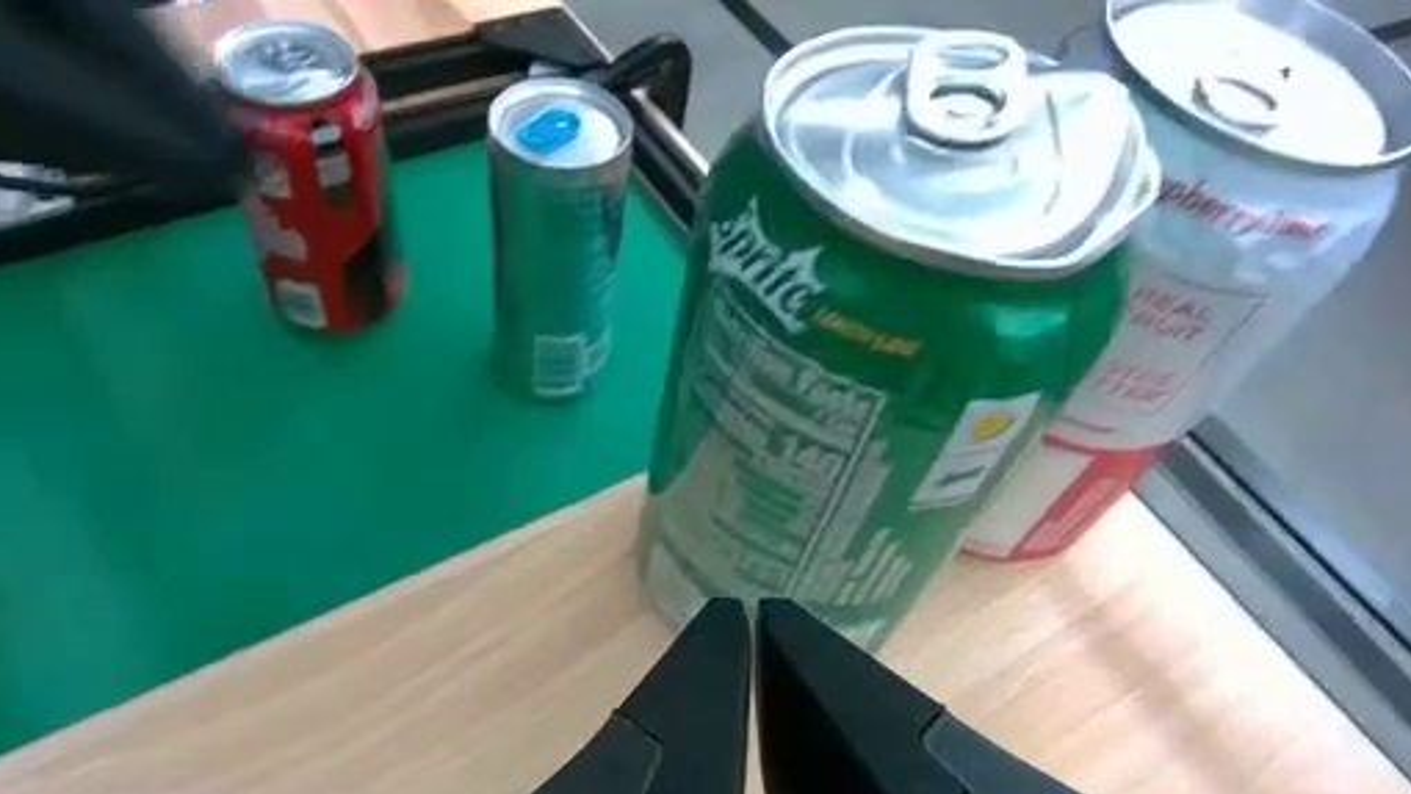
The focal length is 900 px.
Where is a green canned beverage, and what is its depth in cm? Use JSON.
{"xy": [867, 361], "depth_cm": 11.5}
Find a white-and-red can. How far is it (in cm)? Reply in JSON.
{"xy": [1199, 305], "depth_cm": 14.8}
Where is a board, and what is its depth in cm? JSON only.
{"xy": [355, 748], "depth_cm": 19.3}
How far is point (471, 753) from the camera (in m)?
0.197
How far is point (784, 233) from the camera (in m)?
0.114
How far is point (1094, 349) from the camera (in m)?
0.121
